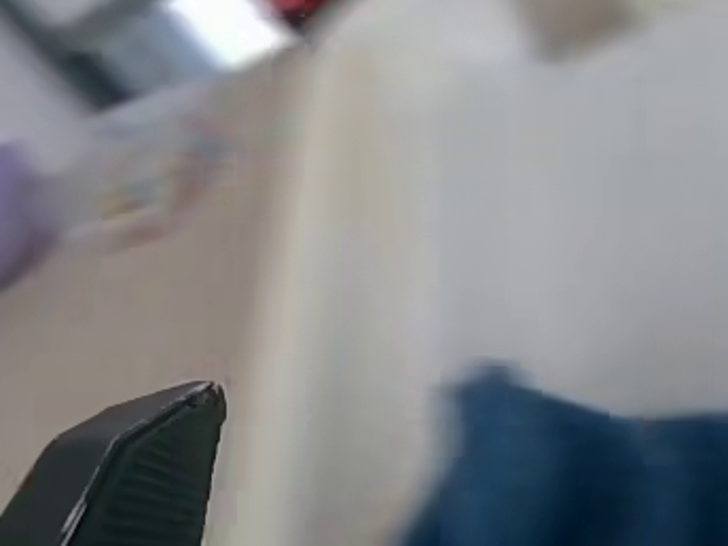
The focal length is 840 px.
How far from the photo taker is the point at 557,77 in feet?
1.077

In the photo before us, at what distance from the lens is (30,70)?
2.852 ft

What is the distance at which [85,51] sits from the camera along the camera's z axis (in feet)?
2.814

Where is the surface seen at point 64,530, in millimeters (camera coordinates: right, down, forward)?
(-23, 20, 65)

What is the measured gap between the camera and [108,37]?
858 millimetres

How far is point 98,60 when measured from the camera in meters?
0.861

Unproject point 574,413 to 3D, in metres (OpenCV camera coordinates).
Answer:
(0.042, 0.028, 0.163)

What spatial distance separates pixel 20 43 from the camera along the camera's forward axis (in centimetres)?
86.0

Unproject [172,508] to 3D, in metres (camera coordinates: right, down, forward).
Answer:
(-0.019, 0.024, 0.084)

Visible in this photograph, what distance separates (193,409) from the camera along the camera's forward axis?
0.092 metres

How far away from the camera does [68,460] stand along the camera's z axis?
74 mm

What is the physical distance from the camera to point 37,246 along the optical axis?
1.846 feet
